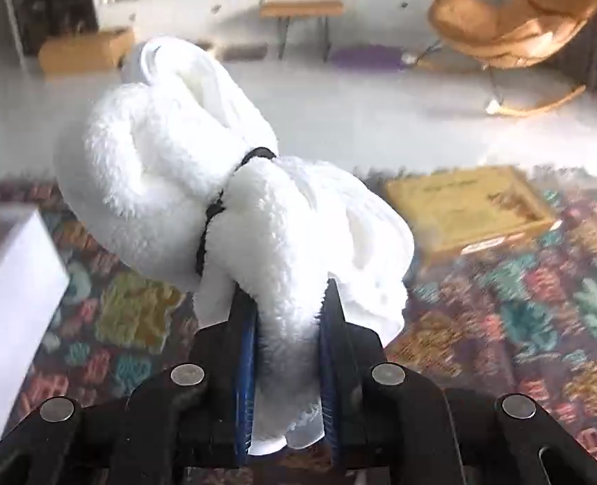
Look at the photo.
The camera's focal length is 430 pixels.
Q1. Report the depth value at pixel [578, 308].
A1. roughly 36.6 centimeters

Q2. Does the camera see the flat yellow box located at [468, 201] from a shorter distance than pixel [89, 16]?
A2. yes

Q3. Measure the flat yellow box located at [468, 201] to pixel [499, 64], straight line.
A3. roughly 156.6 centimeters

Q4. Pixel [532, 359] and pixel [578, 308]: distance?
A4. roughly 8.8 centimeters

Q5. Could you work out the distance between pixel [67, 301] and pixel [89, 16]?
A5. roughly 301.7 centimeters

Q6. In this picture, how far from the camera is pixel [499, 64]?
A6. roughly 166.1 centimeters

